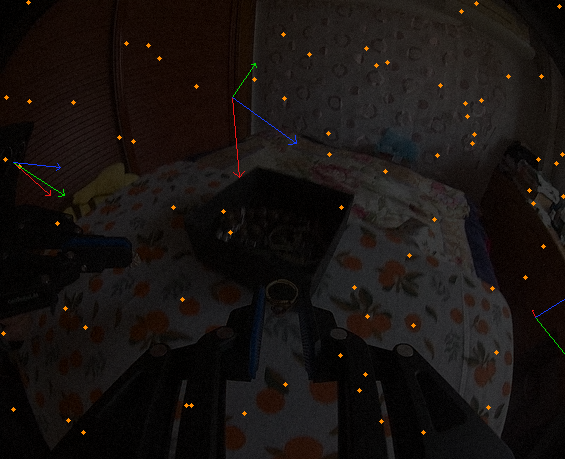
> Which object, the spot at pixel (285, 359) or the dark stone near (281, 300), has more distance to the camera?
The spot at pixel (285, 359)
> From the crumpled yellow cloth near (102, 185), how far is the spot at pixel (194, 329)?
60.6 centimeters
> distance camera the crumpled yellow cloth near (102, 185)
47.7 centimeters
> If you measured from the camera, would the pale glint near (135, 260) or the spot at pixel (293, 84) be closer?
The pale glint near (135, 260)
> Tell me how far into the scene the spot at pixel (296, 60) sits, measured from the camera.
151.6 centimeters
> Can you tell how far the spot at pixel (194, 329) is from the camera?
16.6 centimeters
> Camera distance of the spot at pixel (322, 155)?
119.3 centimeters
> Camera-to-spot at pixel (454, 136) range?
124.6 centimeters
